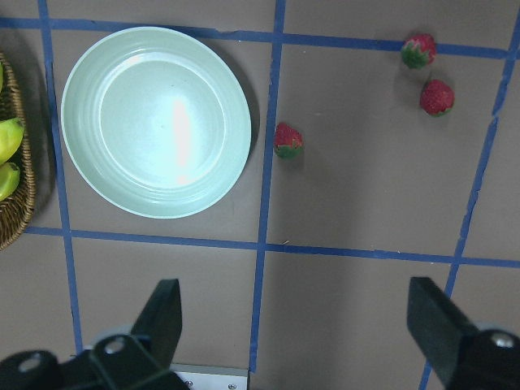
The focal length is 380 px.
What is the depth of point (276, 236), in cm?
45.5
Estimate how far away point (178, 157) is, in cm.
41.9
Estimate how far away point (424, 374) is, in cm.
51.7
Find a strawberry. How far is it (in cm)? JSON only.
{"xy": [418, 52], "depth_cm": 35.7}
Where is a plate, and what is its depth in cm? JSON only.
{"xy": [156, 121], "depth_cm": 40.8}
